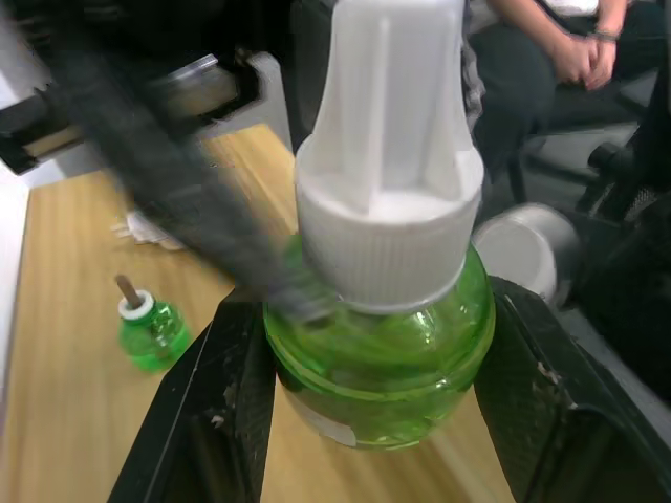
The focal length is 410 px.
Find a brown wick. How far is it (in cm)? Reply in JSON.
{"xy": [124, 283], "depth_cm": 24.5}
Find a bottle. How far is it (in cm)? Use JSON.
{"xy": [154, 335], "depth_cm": 26.1}
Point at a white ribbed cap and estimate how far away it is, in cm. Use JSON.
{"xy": [390, 165], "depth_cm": 5.4}
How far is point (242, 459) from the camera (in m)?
0.061
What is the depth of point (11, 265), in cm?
35.8
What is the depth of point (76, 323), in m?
0.312
